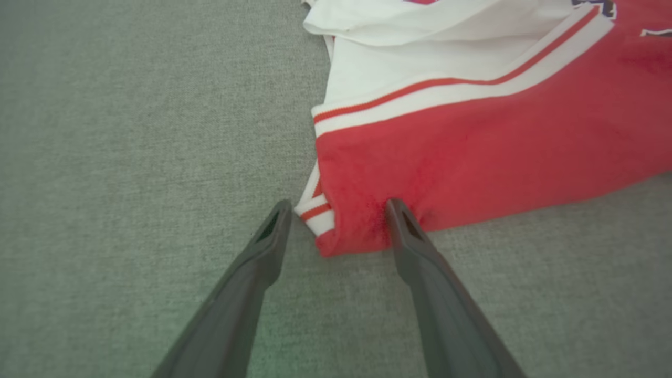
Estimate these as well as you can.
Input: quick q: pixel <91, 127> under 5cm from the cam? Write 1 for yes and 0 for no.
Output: 0
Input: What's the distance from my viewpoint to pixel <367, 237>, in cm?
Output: 10.1
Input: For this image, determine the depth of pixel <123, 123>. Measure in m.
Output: 0.119
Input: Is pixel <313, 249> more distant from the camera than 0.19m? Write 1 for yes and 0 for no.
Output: 0
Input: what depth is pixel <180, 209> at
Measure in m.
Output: 0.105
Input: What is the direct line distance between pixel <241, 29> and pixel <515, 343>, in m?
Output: 0.204
